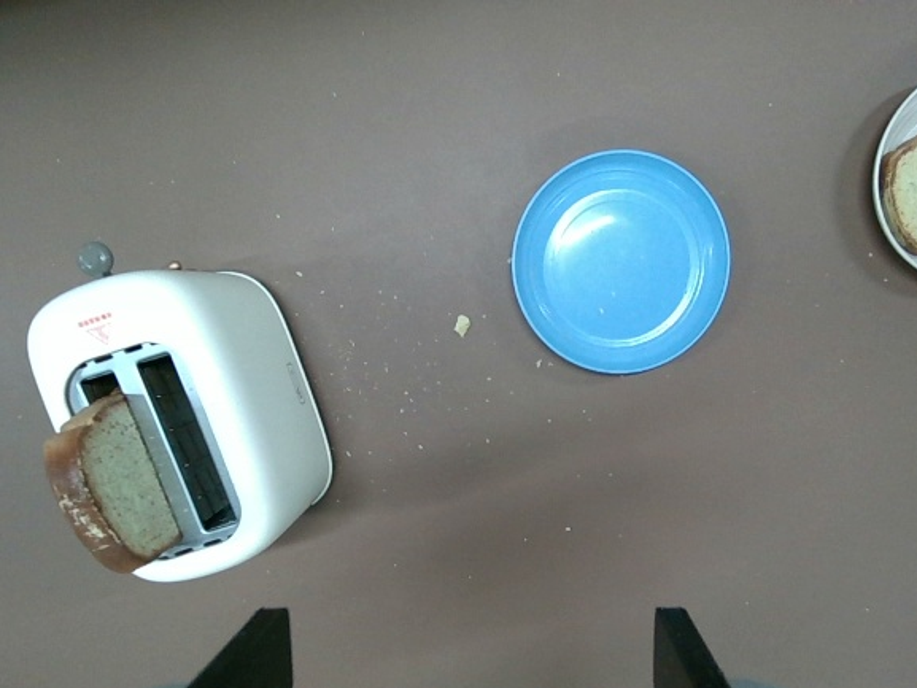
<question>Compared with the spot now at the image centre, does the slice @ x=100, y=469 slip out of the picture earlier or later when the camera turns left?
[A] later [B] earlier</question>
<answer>[A] later</answer>
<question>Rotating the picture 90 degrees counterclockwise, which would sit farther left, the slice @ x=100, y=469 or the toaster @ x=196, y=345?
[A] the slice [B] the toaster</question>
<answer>[B] the toaster</answer>
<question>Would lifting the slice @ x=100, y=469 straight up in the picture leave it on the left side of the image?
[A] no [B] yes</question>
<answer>[B] yes</answer>
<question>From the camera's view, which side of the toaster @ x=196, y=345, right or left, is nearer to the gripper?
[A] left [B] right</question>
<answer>[B] right</answer>
